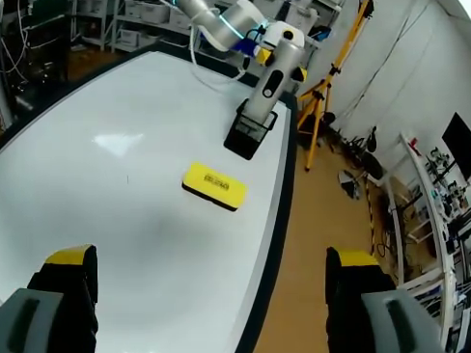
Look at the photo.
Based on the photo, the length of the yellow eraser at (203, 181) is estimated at 107mm.
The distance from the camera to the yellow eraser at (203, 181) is 345mm.
